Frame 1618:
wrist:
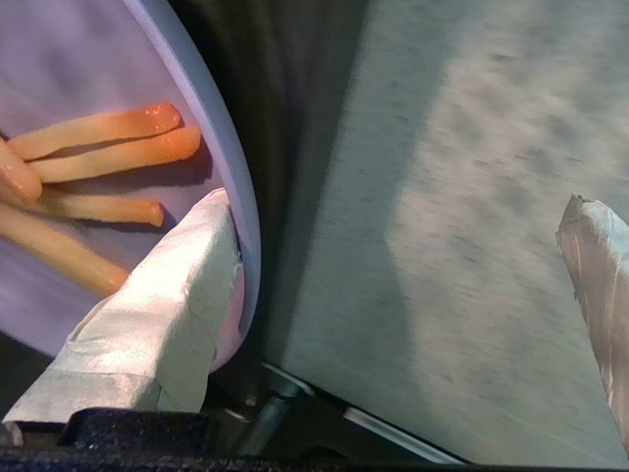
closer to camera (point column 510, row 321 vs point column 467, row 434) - point column 510, row 321
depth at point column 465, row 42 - 15.0 cm
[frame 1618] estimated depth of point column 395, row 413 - 26.9 cm
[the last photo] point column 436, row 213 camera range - 19.0 cm
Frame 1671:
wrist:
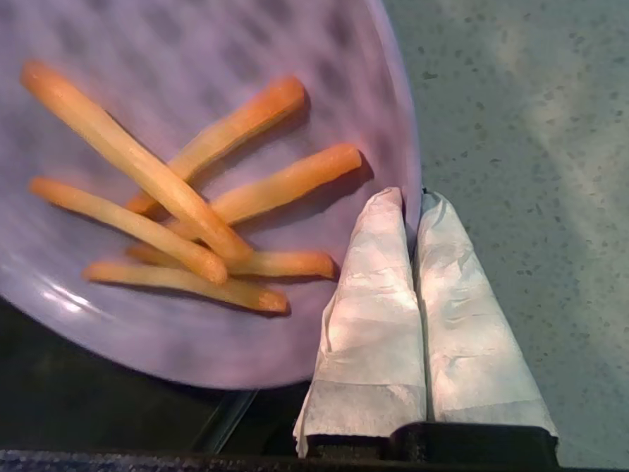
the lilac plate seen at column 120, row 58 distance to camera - 17.8 cm
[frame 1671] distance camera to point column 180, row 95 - 18.0 cm
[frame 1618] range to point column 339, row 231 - 21.7 cm
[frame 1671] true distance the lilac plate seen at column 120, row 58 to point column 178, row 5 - 3.4 cm
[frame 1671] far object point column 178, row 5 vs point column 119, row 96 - point column 119, row 96
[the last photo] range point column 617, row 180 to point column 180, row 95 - 17.3 cm
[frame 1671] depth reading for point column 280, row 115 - 16.3 cm
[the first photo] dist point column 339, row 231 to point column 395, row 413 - 12.6 cm
